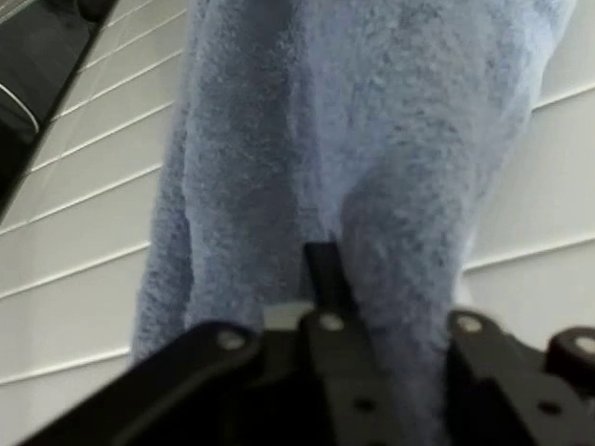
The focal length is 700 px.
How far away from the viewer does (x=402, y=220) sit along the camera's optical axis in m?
0.149

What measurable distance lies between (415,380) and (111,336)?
271 mm

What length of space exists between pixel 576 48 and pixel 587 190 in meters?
0.079

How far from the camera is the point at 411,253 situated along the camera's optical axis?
14.4cm

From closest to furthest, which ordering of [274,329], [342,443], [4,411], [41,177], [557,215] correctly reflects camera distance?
[342,443], [274,329], [557,215], [4,411], [41,177]

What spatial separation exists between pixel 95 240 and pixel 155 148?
0.080 m

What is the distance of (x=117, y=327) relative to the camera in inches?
14.53

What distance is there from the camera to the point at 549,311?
234 mm

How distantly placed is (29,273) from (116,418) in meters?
0.410

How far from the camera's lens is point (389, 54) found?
0.172 metres

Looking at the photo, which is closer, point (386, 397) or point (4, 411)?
point (386, 397)

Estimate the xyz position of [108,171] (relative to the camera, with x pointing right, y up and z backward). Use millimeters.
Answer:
(-139, 38, -504)

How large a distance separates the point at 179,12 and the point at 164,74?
109mm

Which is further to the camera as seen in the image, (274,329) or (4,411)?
(4,411)

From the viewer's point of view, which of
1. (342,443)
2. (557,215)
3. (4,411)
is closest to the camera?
(342,443)

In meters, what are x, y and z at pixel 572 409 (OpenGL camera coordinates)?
(0.038, -0.026, -0.101)

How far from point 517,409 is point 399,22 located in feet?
0.352

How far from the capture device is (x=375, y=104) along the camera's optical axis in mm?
166

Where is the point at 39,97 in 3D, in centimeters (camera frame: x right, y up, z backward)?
(-65.0, 31.6, -171.2)

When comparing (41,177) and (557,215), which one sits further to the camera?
(41,177)

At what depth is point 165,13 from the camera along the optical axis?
65.8cm

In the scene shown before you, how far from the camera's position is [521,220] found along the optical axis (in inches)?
10.36

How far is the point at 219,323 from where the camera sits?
121 mm
